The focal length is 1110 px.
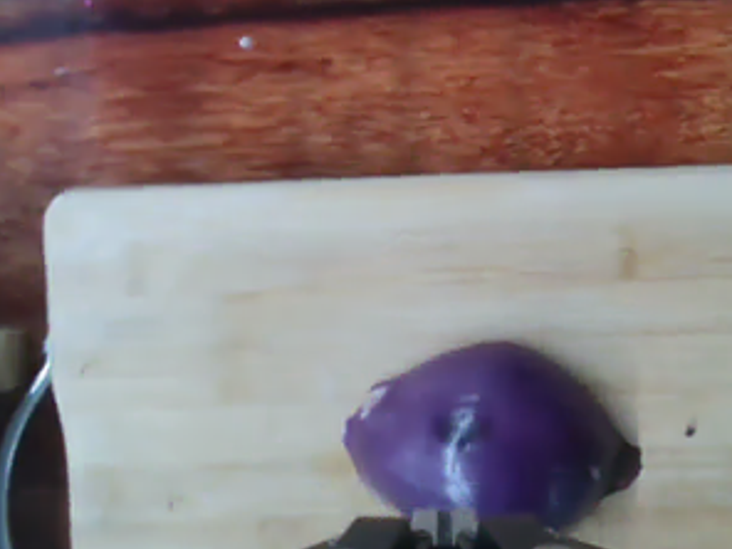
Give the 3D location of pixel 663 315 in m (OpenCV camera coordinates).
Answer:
(0.104, 0.014, 0.383)

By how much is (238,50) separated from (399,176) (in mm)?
76

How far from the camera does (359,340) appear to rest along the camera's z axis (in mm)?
394

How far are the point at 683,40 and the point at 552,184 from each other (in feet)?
0.237

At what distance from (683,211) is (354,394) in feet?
0.432

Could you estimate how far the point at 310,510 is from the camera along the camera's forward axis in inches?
15.72

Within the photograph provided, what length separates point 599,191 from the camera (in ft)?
1.258

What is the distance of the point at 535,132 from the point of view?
0.399m

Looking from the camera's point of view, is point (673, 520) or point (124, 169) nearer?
point (673, 520)

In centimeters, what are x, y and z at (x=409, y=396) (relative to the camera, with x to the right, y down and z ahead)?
(1.5, 4.1, 37.7)

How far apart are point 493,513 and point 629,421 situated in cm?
6.1

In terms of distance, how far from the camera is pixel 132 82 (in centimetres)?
41.3

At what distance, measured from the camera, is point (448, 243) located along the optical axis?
38.9cm

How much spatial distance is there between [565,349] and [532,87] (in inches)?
3.75

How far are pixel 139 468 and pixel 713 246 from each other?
0.707 feet

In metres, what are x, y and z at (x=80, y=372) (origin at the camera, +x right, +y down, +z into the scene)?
(-0.099, 0.034, 0.405)

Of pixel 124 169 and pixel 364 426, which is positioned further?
pixel 124 169

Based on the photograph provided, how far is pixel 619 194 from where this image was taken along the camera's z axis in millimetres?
383

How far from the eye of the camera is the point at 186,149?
16.26 inches

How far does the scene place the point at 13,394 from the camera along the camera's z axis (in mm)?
424
